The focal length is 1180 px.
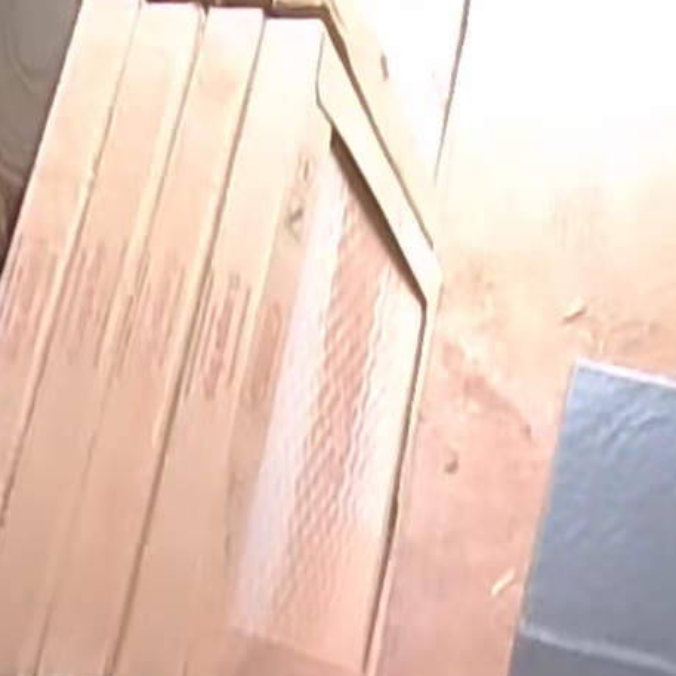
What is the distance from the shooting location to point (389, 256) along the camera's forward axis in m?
1.131

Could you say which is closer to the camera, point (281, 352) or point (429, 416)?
point (281, 352)

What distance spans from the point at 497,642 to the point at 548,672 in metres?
0.059

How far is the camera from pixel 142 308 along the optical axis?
829mm

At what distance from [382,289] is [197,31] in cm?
33.0

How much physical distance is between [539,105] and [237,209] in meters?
0.668

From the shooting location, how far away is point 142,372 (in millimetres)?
818

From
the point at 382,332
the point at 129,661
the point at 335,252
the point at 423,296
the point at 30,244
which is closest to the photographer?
the point at 129,661

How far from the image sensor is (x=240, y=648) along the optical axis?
0.840 m

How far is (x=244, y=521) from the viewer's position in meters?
0.832

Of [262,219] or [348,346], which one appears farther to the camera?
[348,346]

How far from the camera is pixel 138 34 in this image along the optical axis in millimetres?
894

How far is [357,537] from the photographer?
114.1 centimetres

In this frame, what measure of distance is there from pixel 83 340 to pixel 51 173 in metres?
0.128

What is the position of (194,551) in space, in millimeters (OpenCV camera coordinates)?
(-94, 140, 786)

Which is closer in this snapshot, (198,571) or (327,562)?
(198,571)

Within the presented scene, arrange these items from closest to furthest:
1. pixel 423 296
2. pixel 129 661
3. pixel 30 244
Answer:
pixel 129 661, pixel 30 244, pixel 423 296

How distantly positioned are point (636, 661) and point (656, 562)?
104mm

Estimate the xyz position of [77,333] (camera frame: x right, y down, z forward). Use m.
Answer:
(-0.180, -0.003, 0.825)

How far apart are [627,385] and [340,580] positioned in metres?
0.409

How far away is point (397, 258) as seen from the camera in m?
1.141

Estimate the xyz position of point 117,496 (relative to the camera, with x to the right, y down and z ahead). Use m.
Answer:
(-0.147, 0.105, 0.796)

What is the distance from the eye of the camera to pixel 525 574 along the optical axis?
1.251m
